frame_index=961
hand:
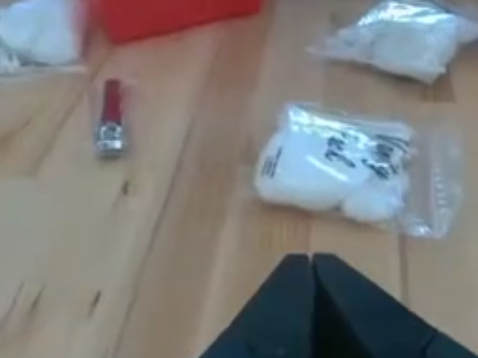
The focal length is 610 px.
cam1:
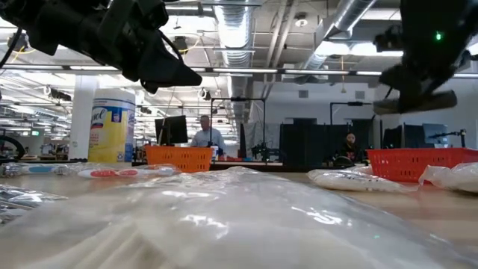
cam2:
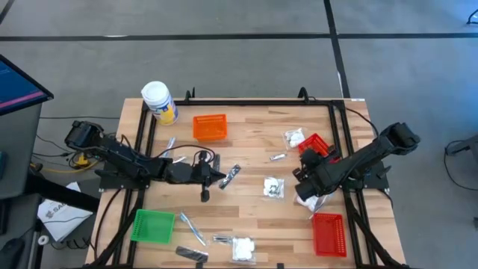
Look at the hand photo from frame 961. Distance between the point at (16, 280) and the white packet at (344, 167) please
17.0 centimetres.

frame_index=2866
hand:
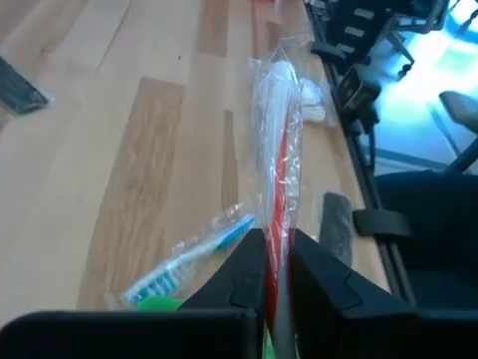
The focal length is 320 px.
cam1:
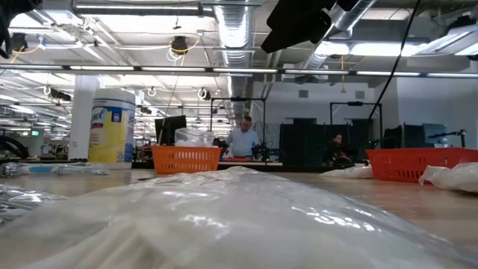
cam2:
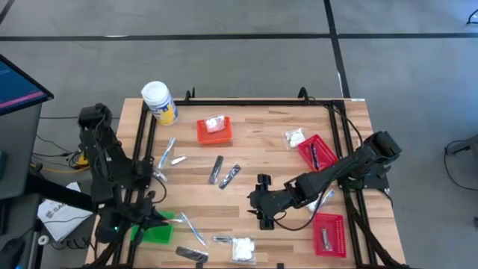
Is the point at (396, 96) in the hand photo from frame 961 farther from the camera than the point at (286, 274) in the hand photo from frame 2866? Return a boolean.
True

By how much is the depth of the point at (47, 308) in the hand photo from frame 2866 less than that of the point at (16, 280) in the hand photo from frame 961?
9.5 centimetres.

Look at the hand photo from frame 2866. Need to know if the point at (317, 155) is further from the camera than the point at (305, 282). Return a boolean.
True

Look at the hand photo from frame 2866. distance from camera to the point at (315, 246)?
8.5 centimetres.

